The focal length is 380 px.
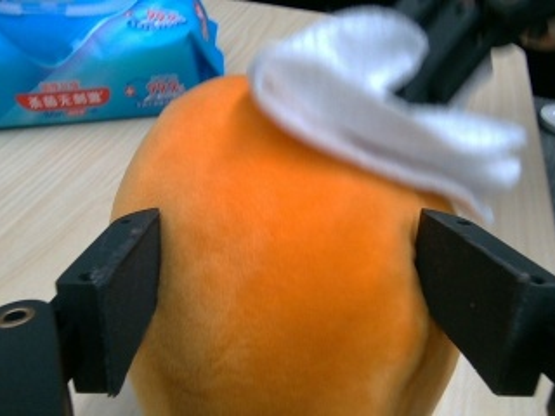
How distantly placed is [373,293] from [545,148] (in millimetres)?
1578

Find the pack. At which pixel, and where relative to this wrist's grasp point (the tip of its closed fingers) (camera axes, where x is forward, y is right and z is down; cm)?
(51, 70), offset (12.0, -14.9, -9.7)

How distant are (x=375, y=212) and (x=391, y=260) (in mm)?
13

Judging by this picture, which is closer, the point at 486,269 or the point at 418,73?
the point at 486,269

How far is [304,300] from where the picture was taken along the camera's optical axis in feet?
0.26

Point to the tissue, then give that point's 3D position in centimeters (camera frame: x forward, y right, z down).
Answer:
[372,96], at (9.1, 2.2, -2.7)

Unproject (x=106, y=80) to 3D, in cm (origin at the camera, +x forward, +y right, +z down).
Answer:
(24.6, -11.5, -8.6)

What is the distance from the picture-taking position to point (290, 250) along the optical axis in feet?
0.26

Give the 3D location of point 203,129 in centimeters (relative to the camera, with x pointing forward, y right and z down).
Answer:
(9.0, -1.8, -1.9)

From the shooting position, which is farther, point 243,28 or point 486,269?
point 243,28

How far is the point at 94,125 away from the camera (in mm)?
269

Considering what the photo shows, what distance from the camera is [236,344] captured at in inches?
3.04

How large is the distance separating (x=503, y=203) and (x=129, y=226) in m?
0.23

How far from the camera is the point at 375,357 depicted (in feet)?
0.26

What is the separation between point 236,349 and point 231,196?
0.105 ft

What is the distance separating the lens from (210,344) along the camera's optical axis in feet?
0.26

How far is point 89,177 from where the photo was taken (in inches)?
9.20

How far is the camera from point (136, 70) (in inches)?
9.70

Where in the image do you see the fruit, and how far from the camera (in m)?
[269, 174], 0.092 m

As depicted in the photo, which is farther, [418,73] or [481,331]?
[418,73]
